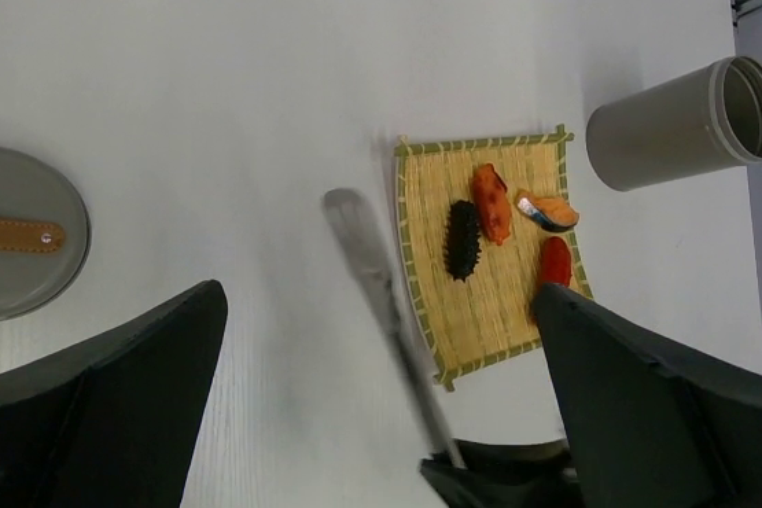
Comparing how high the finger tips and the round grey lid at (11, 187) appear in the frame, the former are lower.
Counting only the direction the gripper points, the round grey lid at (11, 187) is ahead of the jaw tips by 15.0 centimetres.
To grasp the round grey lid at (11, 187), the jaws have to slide left.
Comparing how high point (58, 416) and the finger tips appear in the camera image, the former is lower.
